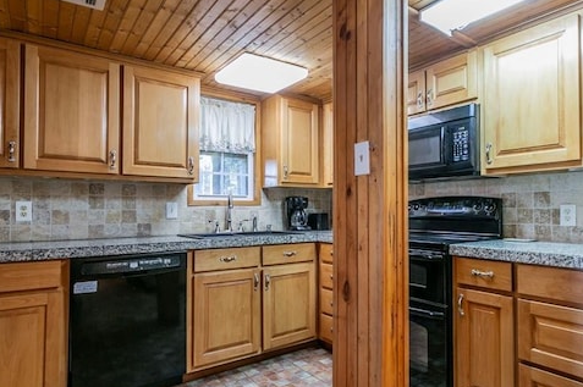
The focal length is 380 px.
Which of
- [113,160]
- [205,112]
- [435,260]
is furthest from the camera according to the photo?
[205,112]

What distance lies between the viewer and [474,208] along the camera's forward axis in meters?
2.52

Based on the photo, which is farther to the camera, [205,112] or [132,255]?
[205,112]

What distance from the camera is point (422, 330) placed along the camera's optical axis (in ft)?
7.25

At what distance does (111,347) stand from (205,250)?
757 mm

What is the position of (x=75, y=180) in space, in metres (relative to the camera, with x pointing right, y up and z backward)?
(-1.46, 0.09, -2.74)

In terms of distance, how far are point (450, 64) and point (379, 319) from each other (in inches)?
74.0

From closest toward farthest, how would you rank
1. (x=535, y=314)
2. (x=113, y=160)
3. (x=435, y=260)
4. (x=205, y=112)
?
1. (x=535, y=314)
2. (x=435, y=260)
3. (x=113, y=160)
4. (x=205, y=112)

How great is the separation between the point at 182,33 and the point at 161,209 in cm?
134

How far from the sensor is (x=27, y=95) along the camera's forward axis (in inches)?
93.7

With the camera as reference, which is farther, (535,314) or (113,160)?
(113,160)

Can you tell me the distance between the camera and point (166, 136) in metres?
2.82

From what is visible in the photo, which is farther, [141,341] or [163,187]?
[163,187]

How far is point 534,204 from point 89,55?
297 centimetres

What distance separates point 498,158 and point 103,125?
8.20 ft

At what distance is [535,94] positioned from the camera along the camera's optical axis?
2055 mm

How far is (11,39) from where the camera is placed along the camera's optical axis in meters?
2.35

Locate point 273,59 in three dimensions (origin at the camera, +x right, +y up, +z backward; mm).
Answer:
(-116, 912, -2647)

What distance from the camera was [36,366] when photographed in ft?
6.88

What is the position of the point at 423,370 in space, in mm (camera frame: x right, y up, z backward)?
(788, -1056, -2203)

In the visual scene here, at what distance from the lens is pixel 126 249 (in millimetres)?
2320

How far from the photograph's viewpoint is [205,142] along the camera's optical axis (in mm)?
3309

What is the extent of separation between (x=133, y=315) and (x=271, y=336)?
1016 millimetres
